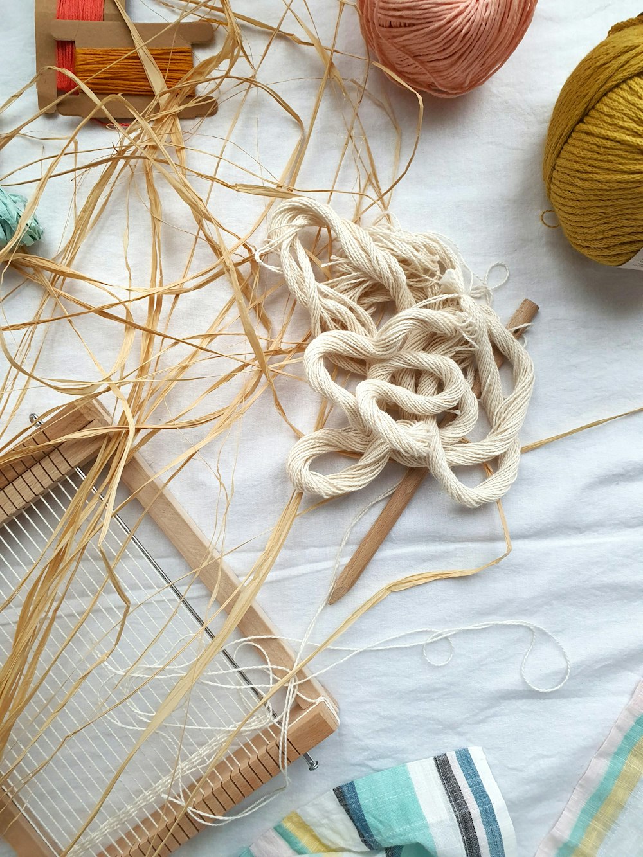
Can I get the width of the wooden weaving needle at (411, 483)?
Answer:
approximately 8 mm
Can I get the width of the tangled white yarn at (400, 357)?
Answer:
approximately 125 mm
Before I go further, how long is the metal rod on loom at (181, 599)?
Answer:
approximately 226 mm
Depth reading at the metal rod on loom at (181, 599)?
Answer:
approximately 479 mm
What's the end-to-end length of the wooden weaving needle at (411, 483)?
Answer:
approximately 185 mm
